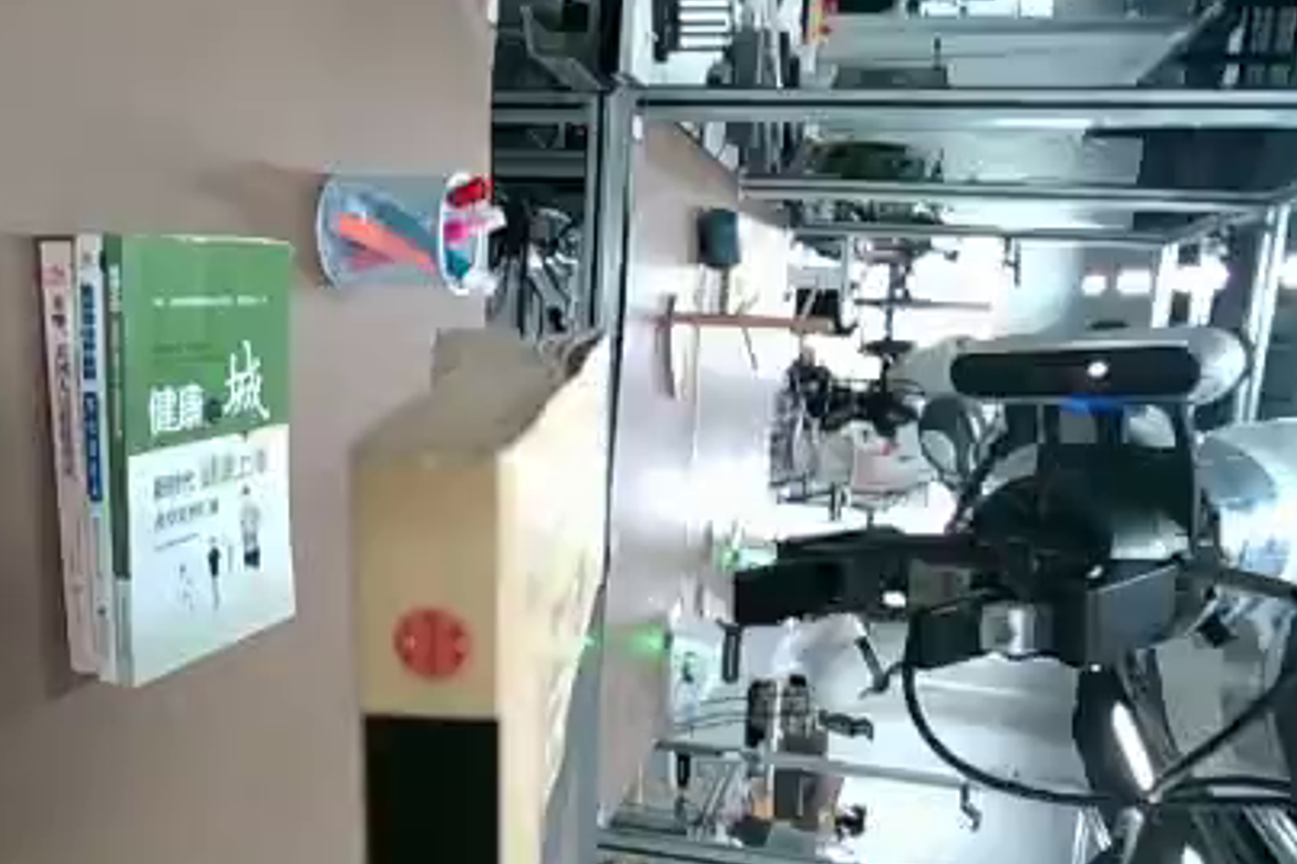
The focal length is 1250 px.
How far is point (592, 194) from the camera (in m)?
1.836
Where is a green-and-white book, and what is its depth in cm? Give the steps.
Pixel: (194, 300)
Edges: (197, 238), (200, 656)
Span in the image = √((200 − 197)² + (656 − 238)²) = 418 px
Actual span ≈ 23.6 cm
Distance from the camera = focal length × actual span / span in the image = 1250 × 23.6 / 418 = 70.6 cm
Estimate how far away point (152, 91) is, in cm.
69.9
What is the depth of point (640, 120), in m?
1.855
